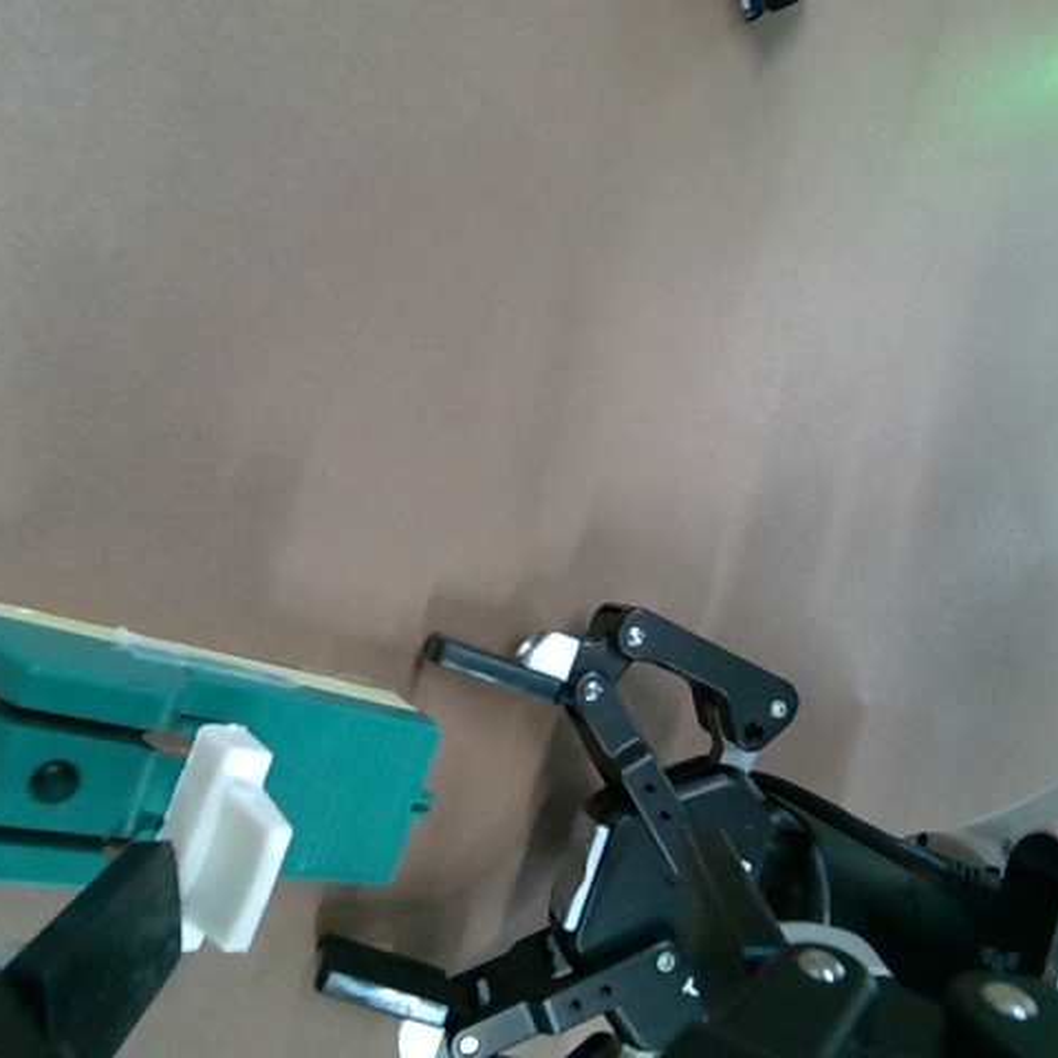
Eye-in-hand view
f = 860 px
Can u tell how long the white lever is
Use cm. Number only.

3.8

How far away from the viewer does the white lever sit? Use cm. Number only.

14.3

